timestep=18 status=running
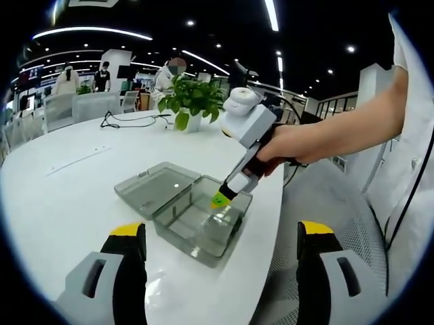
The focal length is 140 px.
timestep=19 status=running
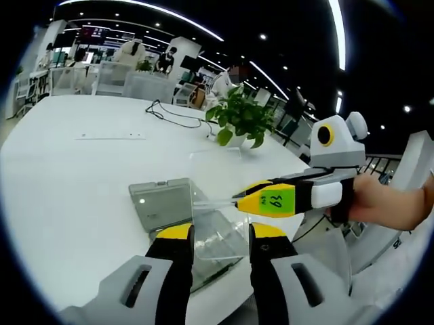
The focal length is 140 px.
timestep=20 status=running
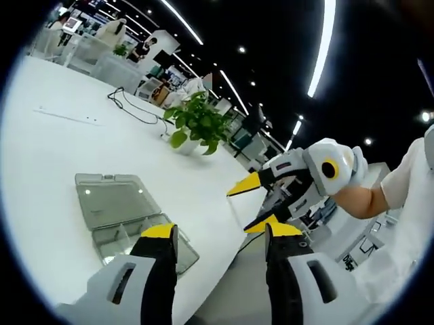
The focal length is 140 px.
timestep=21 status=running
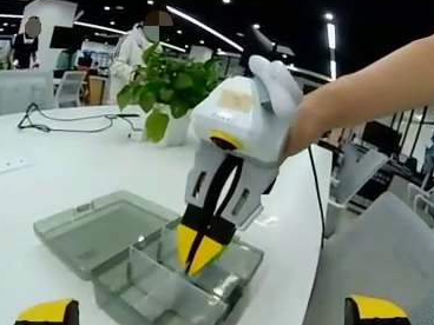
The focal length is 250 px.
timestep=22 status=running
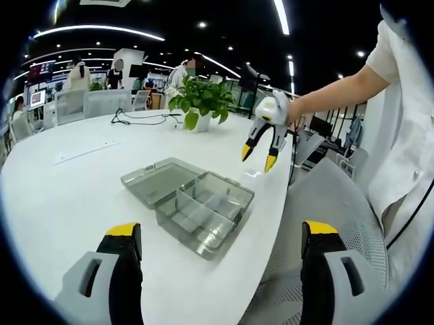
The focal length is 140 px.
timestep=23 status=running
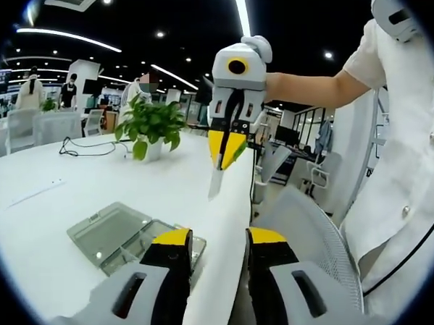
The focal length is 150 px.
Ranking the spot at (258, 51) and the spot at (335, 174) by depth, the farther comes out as the spot at (335, 174).
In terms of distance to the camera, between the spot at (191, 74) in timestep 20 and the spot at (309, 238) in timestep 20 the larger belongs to the spot at (191, 74) in timestep 20.
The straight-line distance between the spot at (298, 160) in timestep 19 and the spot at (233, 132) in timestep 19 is 115.6cm.
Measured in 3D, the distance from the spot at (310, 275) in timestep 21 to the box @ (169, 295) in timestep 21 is 21.4cm.
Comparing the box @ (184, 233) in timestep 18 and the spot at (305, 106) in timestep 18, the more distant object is the spot at (305, 106) in timestep 18.
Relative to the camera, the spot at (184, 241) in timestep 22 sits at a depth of 19.1cm.
